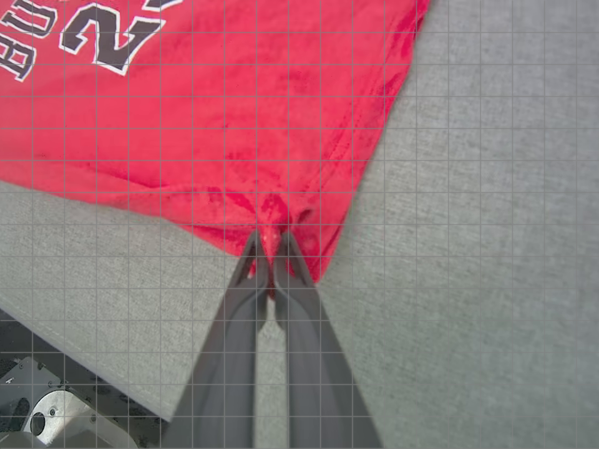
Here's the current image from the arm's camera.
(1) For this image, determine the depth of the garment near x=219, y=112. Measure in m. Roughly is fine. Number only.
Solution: 0.15
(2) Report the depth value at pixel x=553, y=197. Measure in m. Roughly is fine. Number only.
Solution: 0.13
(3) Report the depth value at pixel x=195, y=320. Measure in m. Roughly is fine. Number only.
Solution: 0.15
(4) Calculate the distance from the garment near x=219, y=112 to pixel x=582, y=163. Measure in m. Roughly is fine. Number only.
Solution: 0.16
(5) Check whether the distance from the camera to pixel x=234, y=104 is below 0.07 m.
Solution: No.
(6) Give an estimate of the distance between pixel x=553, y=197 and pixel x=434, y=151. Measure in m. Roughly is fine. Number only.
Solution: 0.05
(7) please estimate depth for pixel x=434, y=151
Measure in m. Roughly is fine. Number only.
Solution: 0.14
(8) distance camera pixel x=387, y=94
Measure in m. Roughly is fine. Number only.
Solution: 0.15
